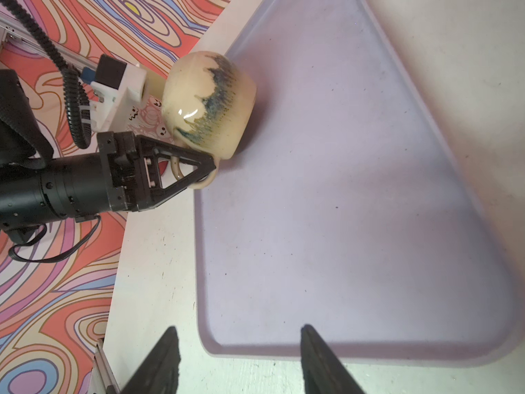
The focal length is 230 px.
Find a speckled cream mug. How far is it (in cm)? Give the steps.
Location: (208, 102)
Edges: (162, 105), (242, 134)
Size in the image = √((242 - 162)² + (134 - 105)²) = 85 px
Actual size ≈ 8.5 cm
Distance = focal length × actual size / size in the image = 230 × 8.5 / 85 = 23.0 cm
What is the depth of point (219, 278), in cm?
27.6
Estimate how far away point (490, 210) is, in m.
0.115
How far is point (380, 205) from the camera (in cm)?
15.4
